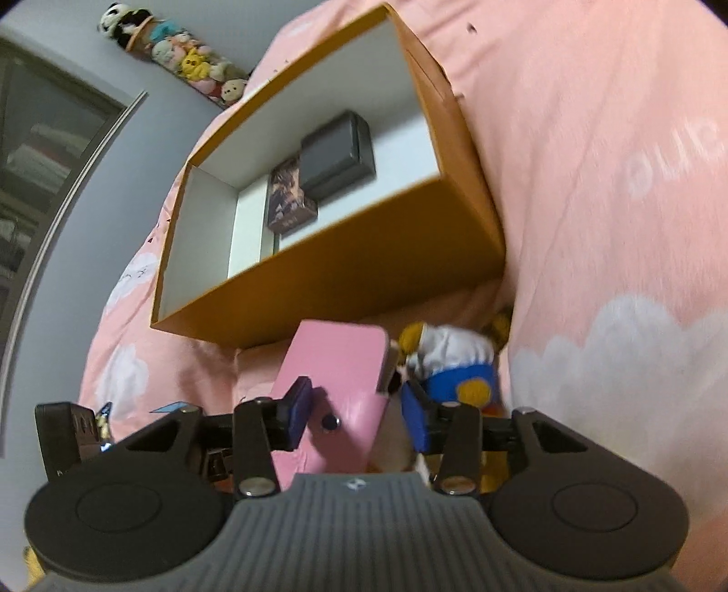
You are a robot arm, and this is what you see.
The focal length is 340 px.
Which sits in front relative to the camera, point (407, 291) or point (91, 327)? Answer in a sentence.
I'd say point (407, 291).
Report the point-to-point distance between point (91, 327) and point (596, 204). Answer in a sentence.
It's about 151.2cm.
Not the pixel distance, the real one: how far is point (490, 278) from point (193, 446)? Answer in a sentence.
They're about 19.3cm apart.
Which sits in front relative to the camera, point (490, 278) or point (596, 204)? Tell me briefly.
Closer: point (596, 204)
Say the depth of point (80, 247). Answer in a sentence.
That's 105.6cm.
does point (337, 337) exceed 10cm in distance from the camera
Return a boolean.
True
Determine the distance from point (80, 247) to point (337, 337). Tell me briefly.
About 148.7cm.
